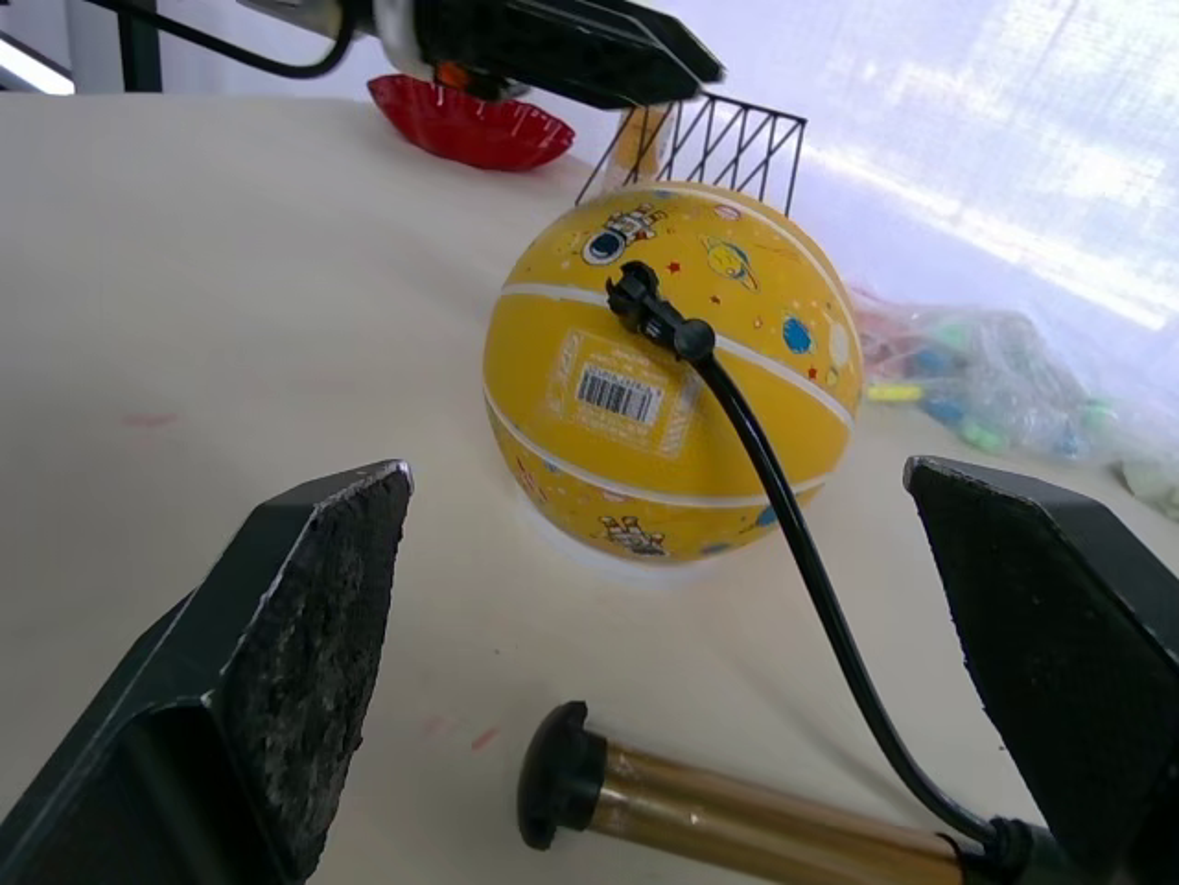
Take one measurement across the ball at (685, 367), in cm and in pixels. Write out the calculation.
Physical span ≈ 15.8 cm
Edges: (488, 414), (854, 327)
Span in the image = √((854 − 488)² + (414 − 327)²) = 376 px
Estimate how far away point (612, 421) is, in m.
0.274
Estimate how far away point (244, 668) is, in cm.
5.9
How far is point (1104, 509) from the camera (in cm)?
7.4
